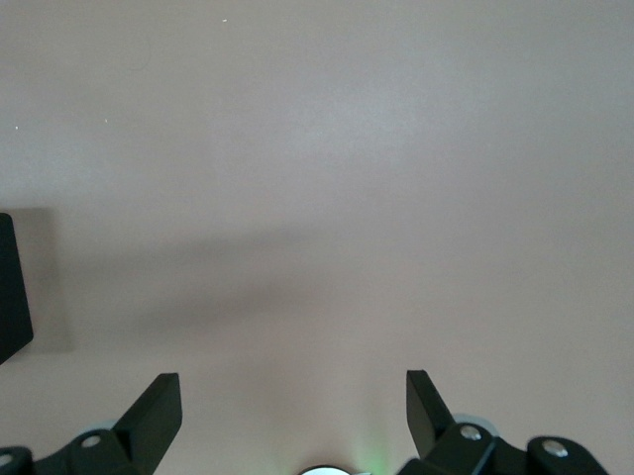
Prompt: Camera distance of the point at <307, 108> in m?
Response: 0.605 meters

Prompt: Range to the point at <263, 88> in m?
Response: 0.597 meters

Prompt: 1 meter — is the point at <29, 105> closer than that to the camera?
Response: yes

Prompt: Estimate the camera's range to the point at <32, 415>. [m]
Response: 0.681 meters

Prompt: Estimate the camera's range to the point at <456, 246>. [m]
Response: 0.648 meters

Prompt: What's the camera's distance to the point at <613, 370> in m?
Response: 0.694 meters

